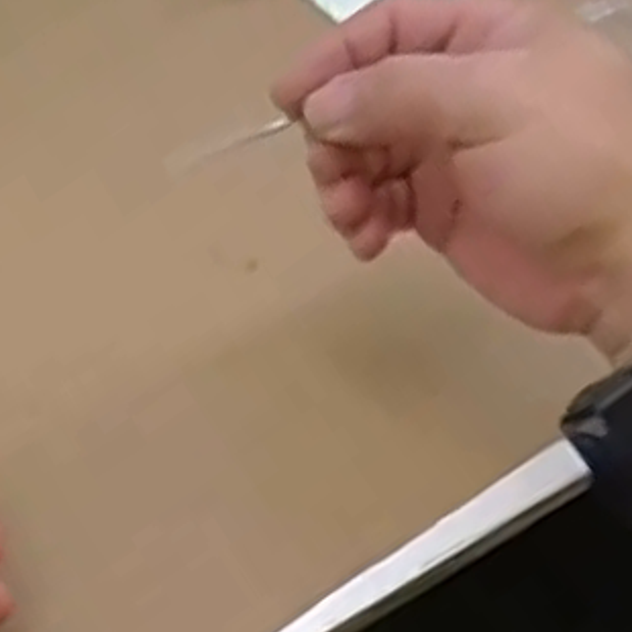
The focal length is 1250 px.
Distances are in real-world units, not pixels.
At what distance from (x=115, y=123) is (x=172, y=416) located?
155mm

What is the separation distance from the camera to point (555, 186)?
1.196ft

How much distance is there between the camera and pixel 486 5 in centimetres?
39.1

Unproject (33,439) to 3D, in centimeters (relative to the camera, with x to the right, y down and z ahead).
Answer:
(-10.2, 4.4, 43.9)

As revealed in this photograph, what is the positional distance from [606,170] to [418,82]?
58mm

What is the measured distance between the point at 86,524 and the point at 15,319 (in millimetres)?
91

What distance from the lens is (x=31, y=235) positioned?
0.494m

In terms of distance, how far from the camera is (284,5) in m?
0.617

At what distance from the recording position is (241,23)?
600 millimetres

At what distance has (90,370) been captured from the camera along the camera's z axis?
0.457 m

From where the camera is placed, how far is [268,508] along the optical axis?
17.03 inches

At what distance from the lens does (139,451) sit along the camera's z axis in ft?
1.450

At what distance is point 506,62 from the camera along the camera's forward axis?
14.05 inches

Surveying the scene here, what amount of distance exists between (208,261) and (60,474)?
0.369 ft

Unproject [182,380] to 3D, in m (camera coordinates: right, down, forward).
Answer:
(-0.050, 0.024, 0.459)

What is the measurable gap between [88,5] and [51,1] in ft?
0.058

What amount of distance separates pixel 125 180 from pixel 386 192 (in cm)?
13.9

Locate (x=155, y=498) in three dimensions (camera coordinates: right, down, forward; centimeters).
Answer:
(-5.6, 6.4, 43.3)
